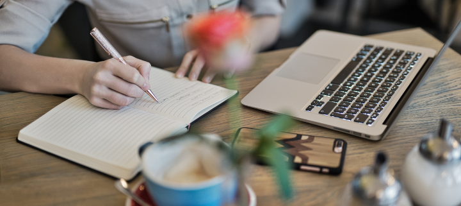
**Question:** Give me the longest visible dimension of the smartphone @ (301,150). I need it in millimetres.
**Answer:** 139 mm

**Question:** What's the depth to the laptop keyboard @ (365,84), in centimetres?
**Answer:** 77.3 cm

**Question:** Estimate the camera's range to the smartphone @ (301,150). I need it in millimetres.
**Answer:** 636 mm

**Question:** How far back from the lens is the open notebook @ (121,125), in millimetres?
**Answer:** 690 mm

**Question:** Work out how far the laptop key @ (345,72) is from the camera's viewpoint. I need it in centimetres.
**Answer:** 81.7 cm

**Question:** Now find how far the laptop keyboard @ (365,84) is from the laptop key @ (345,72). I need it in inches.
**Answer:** 2.1 in

